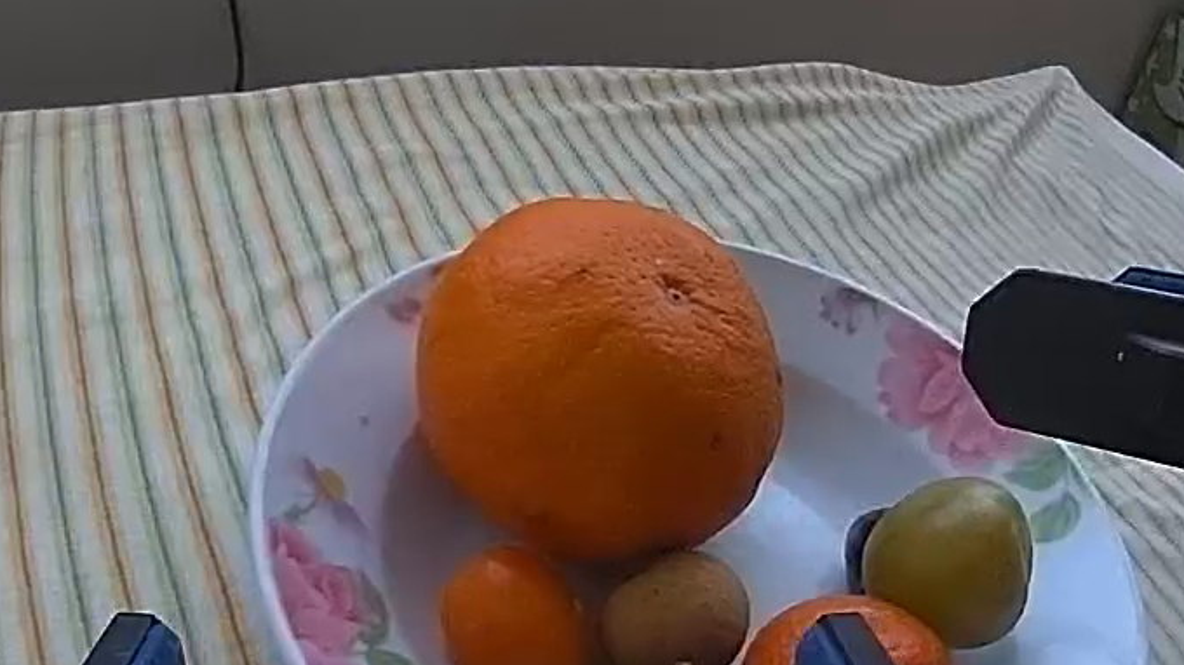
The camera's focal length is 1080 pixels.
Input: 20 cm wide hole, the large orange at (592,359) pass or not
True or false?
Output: True
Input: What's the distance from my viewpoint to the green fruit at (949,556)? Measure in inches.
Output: 6.8 in
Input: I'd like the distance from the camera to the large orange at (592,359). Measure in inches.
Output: 7.0 in
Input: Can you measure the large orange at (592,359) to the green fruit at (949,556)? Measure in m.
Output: 0.072 m
